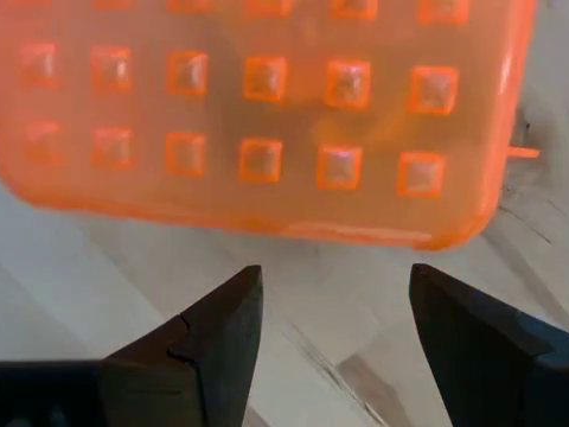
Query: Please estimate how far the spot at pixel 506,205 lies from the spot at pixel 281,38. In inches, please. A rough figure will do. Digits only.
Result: 4
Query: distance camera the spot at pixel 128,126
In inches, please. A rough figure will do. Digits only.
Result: 4
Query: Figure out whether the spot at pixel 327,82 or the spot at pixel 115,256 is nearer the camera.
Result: spot at pixel 327,82
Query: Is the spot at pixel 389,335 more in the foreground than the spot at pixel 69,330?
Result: yes
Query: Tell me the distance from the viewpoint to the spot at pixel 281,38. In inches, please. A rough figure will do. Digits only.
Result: 4
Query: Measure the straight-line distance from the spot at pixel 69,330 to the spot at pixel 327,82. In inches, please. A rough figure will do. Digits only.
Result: 6
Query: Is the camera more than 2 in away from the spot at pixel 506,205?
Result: yes
